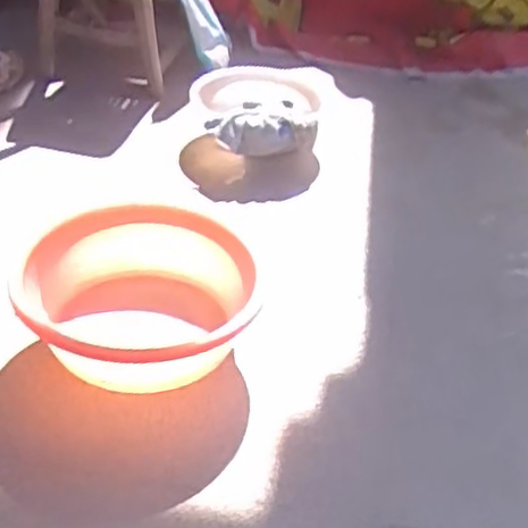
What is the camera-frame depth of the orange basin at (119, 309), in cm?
123.6
